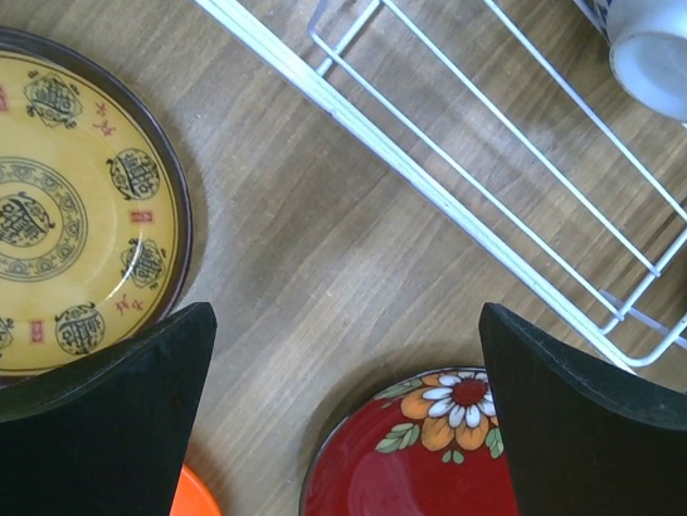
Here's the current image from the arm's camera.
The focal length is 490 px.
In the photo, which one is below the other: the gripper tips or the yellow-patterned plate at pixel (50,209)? The gripper tips
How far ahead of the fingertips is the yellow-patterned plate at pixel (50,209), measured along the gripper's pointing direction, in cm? Around 7.2 cm
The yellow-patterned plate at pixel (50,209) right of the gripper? No
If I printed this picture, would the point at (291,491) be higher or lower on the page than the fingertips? Lower
